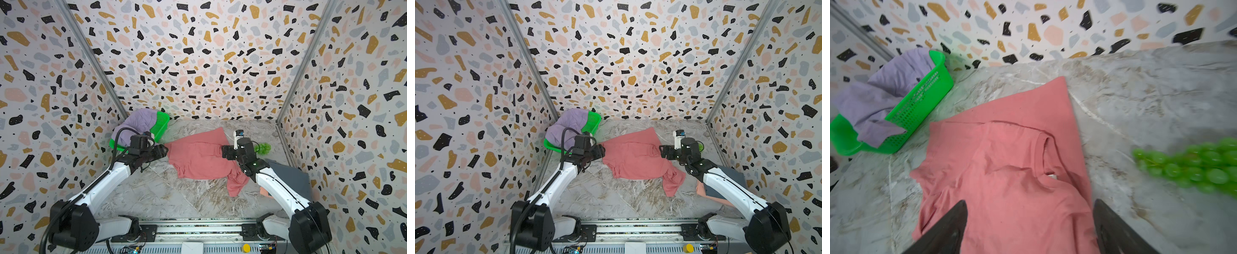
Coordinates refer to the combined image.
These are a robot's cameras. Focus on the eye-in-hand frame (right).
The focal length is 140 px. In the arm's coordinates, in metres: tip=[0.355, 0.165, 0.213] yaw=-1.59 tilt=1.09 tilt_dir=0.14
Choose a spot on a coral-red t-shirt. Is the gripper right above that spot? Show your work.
Coral-red t-shirt: at (1006, 153)
Spot straight below the gripper: (1055, 219)
Error right in the picture ≈ -0.112 m
Error up in the picture ≈ 0.129 m
Picture right, in the arm's axes = (cos(yaw), sin(yaw)) = (cos(-1.59), sin(-1.59)) = (-0.019, -1.000)
Picture up, in the arm's axes = (-sin(yaw), cos(yaw)) = (1.000, -0.019)
Move = error right · picture right + error up · picture up = -0.112 · (-0.019, -1.000) + 0.129 · (1.000, -0.019) = (0.131, 0.110) m
Goal = tip + move = (0.355, 0.165) + (0.131, 0.110) = (0.486, 0.275) m
Length of the move = √(0.131² + 0.110²) = 0.171 m
Lined up (within 0.02 m)? 0.171 ≥ 0.02, so no
